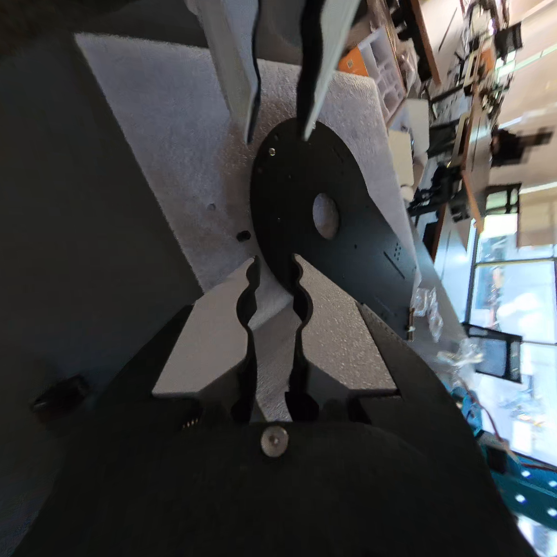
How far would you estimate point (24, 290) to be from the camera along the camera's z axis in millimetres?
94

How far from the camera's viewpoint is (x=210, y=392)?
0.211ft

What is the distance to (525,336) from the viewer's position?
2.82 metres

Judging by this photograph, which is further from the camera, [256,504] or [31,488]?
[31,488]

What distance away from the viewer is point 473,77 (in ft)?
8.88

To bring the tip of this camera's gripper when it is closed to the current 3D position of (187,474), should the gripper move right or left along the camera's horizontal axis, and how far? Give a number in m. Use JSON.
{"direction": "left", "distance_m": 0.016}

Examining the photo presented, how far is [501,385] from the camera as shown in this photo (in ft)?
8.91

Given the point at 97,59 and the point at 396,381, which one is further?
the point at 97,59

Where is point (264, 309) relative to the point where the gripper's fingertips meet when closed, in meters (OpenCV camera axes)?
(-0.009, 0.035, 0.012)

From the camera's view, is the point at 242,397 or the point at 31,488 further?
the point at 242,397

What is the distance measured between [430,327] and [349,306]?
1.203ft

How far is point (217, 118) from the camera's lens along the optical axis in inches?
5.87

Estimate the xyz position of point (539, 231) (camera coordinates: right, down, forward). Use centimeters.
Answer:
(364.4, -65.0, 326.3)

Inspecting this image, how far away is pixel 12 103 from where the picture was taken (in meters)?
0.09

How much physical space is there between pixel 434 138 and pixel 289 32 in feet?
12.71

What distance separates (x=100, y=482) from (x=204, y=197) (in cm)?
13.1

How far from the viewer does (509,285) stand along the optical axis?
3245 mm

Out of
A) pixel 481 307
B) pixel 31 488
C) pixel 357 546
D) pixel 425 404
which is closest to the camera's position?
pixel 357 546

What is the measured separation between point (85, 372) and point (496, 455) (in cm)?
32.2

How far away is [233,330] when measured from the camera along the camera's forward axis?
8.3 cm

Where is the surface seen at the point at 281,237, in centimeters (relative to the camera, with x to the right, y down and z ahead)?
(0.2, -3.0, 17.1)

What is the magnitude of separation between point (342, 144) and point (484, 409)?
12.285ft

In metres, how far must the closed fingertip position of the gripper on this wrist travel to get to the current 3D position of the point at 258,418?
0.11

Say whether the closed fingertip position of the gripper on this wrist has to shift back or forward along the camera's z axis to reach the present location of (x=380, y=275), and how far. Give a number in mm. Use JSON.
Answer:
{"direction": "forward", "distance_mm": 116}

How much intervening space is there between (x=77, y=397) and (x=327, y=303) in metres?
0.11

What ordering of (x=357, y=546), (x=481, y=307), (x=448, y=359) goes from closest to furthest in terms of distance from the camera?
(x=357, y=546), (x=448, y=359), (x=481, y=307)

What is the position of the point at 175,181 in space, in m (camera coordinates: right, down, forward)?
(-0.058, -0.054, 0.131)
